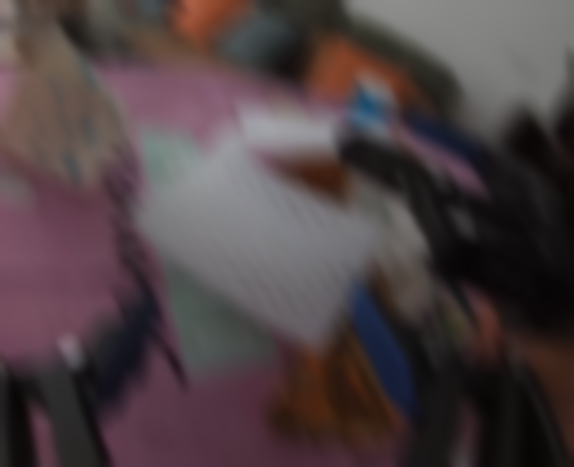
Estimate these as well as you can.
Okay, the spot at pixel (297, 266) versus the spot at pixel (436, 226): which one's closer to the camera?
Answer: The spot at pixel (436, 226) is nearer the lens.
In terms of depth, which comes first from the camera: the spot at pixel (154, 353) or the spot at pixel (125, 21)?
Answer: The nearer one is the spot at pixel (154, 353).
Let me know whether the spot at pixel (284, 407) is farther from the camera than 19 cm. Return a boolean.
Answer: false
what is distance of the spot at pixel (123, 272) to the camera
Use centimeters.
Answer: Maybe 14.3 cm.
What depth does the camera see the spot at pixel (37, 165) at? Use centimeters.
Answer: The spot at pixel (37, 165) sits about 14.2 cm away.
